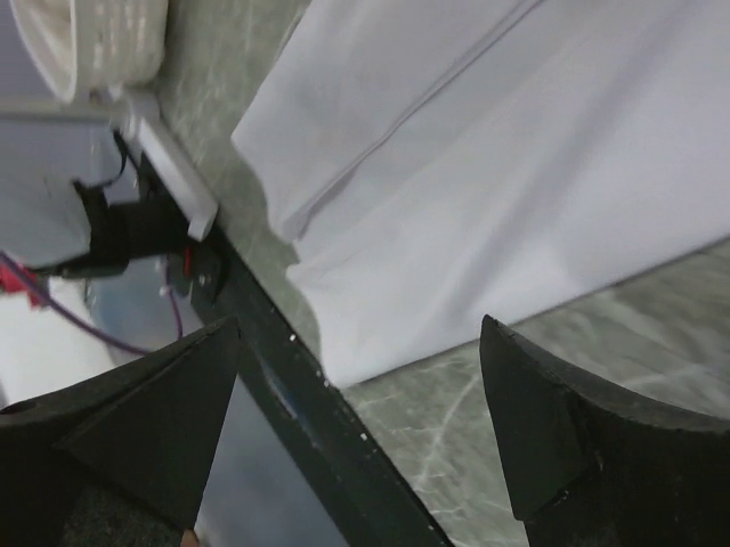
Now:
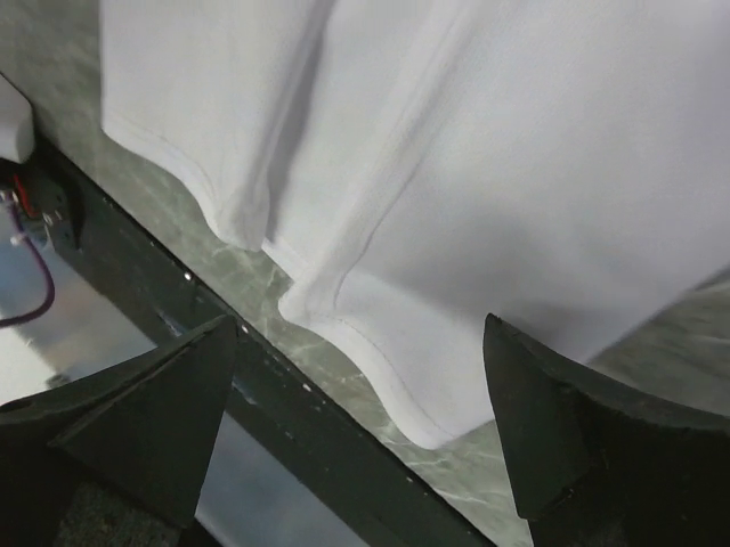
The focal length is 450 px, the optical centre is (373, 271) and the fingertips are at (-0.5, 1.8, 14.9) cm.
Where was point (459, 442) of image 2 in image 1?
[473, 491]
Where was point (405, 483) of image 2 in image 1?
[427, 531]
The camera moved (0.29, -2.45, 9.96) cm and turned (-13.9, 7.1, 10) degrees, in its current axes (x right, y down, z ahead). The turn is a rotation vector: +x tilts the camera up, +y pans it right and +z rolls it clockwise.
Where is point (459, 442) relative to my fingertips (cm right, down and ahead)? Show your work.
Match in image 1: (473, 491)
Lens distortion: small
Corrected for the turn = (473, 491) rotated by (13.9, -7.1, -10) degrees = (434, 352)
Shift in y = 352 - 442 = -90 px
Pixels from centre = 352 - 271 = 81 px
Depth = (focal length * move down - pixels from centre * move ahead) / shift = (450 * (-2.45) - 81 * 9.96) / (-90) = (-1102.5 - 806.76) / (-90) = -1909.26 / (-90) = 21.2 cm
Right of the camera = (x - centre x) * depth / focal length = (459 - 373) * 21.2 / 450 = 4.1 cm
Down from the camera = (y - centre y) * depth / focal length = (442 - 271) * 21.2 / 450 = 8.1 cm
Offset = (right, down, depth) - fingertips = (4.1, 8.1, 21.2) - (-0.5, 1.8, 14.9) = (4.6, 6.3, 6.3) cm
Between the fingers? no
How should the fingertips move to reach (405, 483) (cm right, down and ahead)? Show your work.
Match in image 1: (427, 531)
Lens distortion: small
Corrected for the turn = (427, 531) rotated by (13.9, -7.1, -10) degrees = (399, 392)
Shift in y = 392 - 483 = -91 px
Pixels from centre = 392 - 271 = 121 px
Depth = (focal length * move down - pixels from centre * move ahead) / shift = (450 * (-2.45) - 121 * 9.96) / (-91) = (-1102.5 - 1205.16) / (-91) = -2307.66 / (-91) = 25.4 cm
Right of the camera = (x - centre x) * depth / focal length = (405 - 373) * 25.4 / 450 = 1.8 cm
Down from the camera = (y - centre y) * depth / focal length = (483 - 271) * 25.4 / 450 = 12.0 cm
Offset = (right, down, depth) - fingertips = (1.8, 12.0, 25.4) - (-0.5, 1.8, 14.9) = (2.3, 10.2, 10.5) cm
Between the fingers? no
